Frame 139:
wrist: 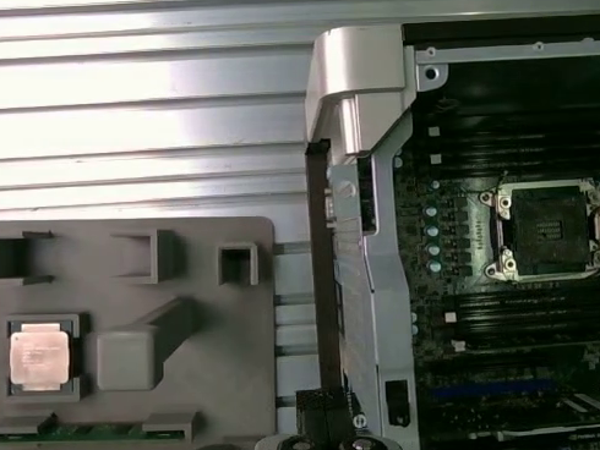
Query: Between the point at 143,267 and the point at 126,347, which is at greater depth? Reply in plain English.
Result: the point at 143,267
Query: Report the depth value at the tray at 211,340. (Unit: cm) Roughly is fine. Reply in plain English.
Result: Close to 37 centimeters.
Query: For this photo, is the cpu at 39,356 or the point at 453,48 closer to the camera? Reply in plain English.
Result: the point at 453,48
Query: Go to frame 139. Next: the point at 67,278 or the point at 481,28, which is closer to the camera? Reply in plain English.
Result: The closer one is the point at 481,28.
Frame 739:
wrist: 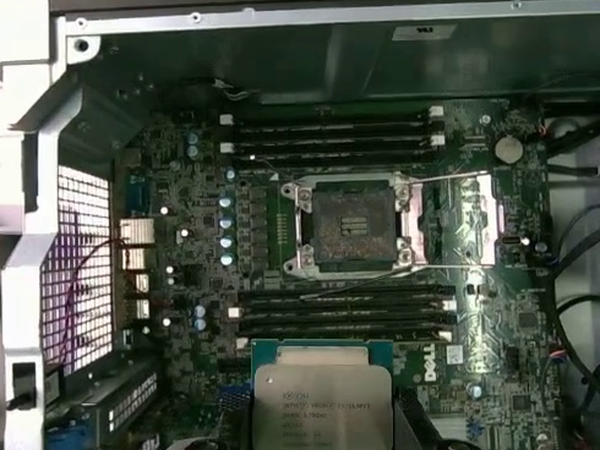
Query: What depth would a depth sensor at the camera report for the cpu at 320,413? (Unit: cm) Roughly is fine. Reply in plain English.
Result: 15 centimeters from the camera.
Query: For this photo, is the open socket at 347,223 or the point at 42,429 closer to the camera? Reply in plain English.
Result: The point at 42,429, I think.
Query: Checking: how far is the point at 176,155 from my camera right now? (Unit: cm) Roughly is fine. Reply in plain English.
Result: The point at 176,155 sits about 35 centimeters away.
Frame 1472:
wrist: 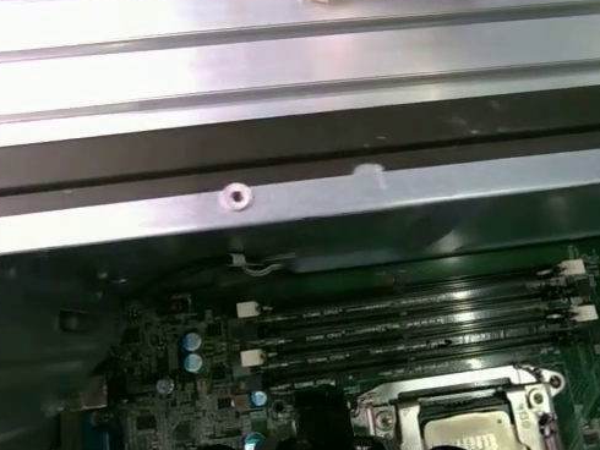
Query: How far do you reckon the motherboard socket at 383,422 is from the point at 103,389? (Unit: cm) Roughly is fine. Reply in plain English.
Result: I get 12 centimeters.
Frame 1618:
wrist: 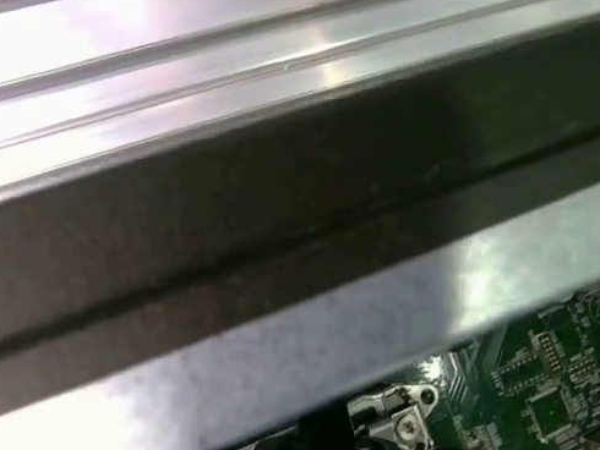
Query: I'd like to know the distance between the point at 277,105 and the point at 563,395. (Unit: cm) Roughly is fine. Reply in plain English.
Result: I'd say 16 centimeters.
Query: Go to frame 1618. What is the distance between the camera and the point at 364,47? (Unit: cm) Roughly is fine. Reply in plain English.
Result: 20 centimeters from the camera.
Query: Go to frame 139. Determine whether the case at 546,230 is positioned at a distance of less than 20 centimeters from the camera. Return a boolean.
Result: False
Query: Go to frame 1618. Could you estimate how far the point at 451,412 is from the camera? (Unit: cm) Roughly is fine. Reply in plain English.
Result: I'd estimate 18 centimeters.
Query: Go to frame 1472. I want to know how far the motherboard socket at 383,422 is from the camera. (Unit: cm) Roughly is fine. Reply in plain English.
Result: It's 21 centimeters away.
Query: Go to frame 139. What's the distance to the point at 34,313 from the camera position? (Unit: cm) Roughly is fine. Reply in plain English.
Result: Estimated at 37 centimeters.
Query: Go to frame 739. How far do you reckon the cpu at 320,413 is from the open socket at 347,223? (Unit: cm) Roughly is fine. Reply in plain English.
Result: I'd say 21 centimeters.
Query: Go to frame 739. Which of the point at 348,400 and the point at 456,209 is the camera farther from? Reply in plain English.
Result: The point at 456,209 is more distant.
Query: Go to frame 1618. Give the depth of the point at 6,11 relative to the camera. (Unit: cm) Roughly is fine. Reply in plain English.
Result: It's about 18 centimeters away.
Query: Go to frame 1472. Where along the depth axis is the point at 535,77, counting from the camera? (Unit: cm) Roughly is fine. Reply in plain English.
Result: I'd say 28 centimeters.
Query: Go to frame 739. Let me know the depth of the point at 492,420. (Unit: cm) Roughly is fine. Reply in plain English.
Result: 35 centimeters, roughly.
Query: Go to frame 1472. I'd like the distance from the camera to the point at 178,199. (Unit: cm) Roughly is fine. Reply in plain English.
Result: Estimated at 8 centimeters.
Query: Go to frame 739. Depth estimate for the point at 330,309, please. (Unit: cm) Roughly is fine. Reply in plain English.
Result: It's about 35 centimeters away.
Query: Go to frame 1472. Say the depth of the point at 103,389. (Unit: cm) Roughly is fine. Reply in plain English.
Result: Approximately 19 centimeters.
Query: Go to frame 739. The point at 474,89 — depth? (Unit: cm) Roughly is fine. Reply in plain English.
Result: About 34 centimeters.
